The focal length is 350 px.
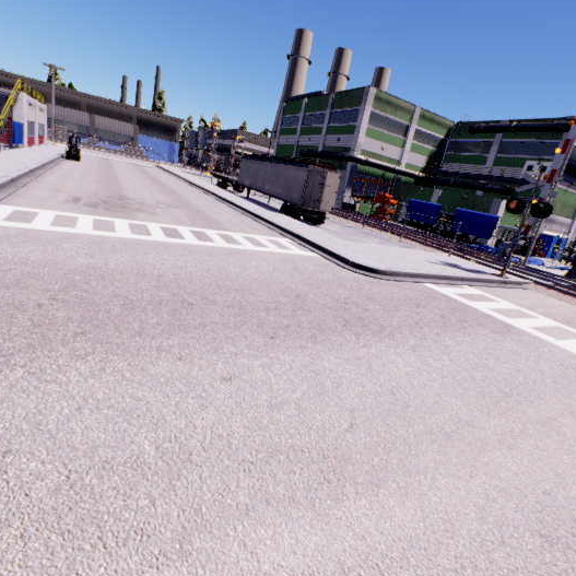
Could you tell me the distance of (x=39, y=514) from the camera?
2654 mm

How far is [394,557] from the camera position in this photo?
9.18 feet

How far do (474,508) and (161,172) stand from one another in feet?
163

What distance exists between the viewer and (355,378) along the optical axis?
5.35m

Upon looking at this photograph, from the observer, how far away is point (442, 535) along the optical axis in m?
3.07

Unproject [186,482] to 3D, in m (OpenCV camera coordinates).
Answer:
(-0.88, 1.69, 3.12)

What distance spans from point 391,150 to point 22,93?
41.0 m

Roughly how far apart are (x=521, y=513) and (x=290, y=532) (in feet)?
7.96

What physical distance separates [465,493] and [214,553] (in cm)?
255

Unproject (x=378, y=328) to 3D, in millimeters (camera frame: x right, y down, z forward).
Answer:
(1997, 874, 7586)

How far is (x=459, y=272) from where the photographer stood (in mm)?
15519

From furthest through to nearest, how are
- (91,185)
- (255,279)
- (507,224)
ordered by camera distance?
(507,224)
(91,185)
(255,279)

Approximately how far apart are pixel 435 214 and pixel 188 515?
3398 centimetres

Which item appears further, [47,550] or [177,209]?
[177,209]

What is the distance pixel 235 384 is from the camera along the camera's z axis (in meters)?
4.63

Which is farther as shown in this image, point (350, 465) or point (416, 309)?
point (416, 309)

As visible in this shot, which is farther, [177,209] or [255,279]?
[177,209]

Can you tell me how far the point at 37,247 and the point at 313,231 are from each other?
13.0 meters

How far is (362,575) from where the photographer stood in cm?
263

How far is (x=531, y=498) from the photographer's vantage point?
3665mm

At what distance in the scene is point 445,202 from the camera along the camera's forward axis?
134 ft

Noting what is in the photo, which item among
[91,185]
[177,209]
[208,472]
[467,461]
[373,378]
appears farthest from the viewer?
[91,185]

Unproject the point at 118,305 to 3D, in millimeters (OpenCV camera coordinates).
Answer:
(-2914, 293, 6178)
